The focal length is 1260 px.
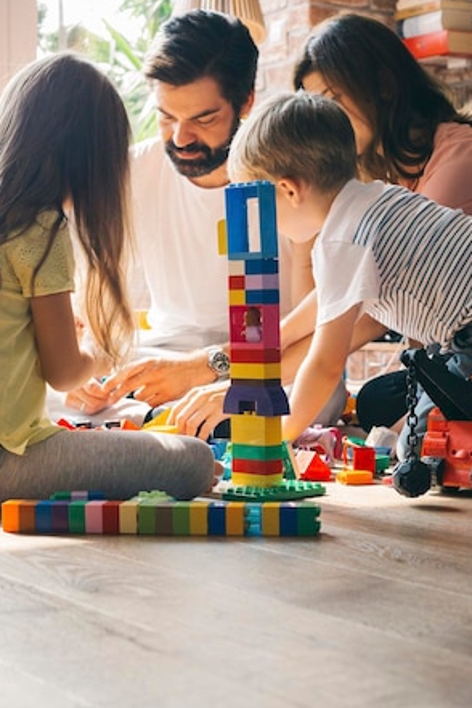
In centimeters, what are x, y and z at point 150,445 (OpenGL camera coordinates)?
(-13, -14, -194)

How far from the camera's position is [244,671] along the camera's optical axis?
3.43 ft

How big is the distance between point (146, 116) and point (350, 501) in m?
2.24

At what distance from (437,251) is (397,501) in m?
0.41

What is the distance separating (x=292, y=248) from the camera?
2.78 m

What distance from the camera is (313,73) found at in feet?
7.93

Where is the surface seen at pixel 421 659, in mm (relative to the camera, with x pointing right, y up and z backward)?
(160, -263, -1088)

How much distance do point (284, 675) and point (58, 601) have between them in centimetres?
35

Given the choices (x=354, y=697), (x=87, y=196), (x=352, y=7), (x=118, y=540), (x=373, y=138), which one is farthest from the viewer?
(x=352, y=7)

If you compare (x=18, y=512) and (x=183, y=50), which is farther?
(x=183, y=50)

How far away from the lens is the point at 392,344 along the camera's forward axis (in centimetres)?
377

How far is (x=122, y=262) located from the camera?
2051 mm

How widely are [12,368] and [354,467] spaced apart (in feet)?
2.45

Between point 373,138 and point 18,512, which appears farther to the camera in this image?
point 373,138

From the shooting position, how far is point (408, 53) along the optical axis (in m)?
2.44

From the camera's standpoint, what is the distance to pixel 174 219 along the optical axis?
114 inches

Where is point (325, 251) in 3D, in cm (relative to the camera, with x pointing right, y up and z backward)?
(14, 17, -204)

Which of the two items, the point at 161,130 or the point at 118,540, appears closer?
the point at 118,540

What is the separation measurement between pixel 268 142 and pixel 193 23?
74cm

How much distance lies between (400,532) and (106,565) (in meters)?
0.44

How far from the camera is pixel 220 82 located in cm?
267

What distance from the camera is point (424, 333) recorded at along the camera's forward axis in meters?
2.21

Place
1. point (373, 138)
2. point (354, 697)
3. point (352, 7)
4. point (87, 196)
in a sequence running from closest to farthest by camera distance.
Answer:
point (354, 697) < point (87, 196) < point (373, 138) < point (352, 7)
